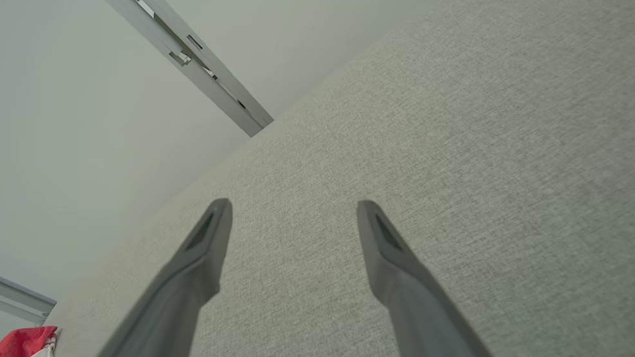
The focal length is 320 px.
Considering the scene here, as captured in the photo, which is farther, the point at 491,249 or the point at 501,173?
the point at 501,173

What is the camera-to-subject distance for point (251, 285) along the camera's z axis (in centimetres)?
23.9

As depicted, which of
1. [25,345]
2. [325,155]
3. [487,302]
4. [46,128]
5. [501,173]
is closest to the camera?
[487,302]

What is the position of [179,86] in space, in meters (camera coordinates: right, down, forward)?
(-0.300, -0.200, 0.665)

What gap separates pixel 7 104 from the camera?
0.615m

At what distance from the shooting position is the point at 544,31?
0.770ft

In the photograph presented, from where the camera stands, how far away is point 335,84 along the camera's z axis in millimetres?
384

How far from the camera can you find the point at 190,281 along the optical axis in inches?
2.92

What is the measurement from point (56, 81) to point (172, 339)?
79.4 centimetres

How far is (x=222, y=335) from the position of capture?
0.742 ft

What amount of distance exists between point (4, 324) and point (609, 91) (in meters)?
1.424

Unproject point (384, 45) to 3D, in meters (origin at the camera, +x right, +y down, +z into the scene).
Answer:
(0.077, -0.154, 0.377)

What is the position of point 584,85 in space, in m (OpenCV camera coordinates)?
(0.150, -0.052, 0.192)

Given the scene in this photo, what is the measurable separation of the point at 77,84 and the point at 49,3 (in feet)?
0.518

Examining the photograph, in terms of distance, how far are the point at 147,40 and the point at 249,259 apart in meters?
0.560

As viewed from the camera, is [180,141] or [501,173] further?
[180,141]

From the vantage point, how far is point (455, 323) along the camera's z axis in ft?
0.223

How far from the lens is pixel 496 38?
26.0cm

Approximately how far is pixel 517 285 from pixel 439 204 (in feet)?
0.191

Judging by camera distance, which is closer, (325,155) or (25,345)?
(325,155)

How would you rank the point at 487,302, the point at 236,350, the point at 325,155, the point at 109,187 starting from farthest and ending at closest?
1. the point at 109,187
2. the point at 325,155
3. the point at 236,350
4. the point at 487,302

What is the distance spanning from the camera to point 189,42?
61.7cm

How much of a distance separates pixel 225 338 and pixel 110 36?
0.636 meters
